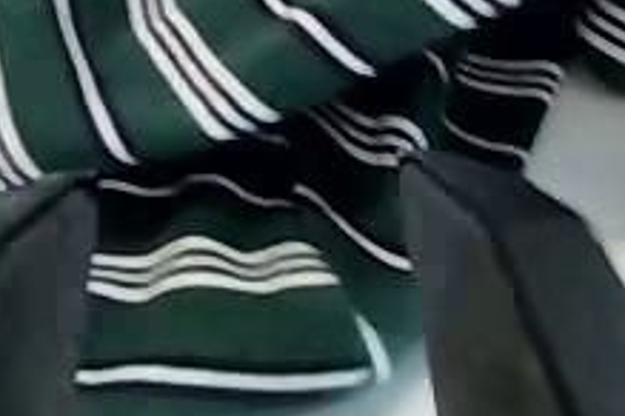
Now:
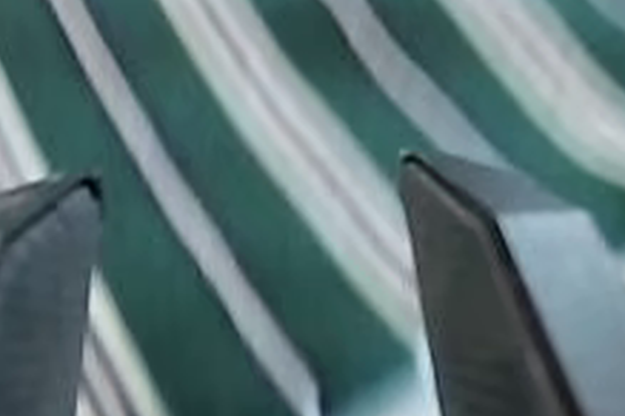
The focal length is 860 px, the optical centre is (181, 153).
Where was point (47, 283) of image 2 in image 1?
on the gripper
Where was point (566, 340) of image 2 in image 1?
on the gripper
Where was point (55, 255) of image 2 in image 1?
on the gripper
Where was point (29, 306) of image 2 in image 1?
on the gripper
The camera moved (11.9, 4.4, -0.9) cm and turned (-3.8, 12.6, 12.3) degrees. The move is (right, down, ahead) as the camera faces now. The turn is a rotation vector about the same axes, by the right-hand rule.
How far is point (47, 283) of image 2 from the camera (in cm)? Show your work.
Same point in image 1: it moves with the camera, so can't triangulate
Depth by eye ≈ 7.8 cm
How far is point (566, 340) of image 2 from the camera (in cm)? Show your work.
Same point in image 1: it moves with the camera, so can't triangulate
Depth by eye ≈ 6.2 cm
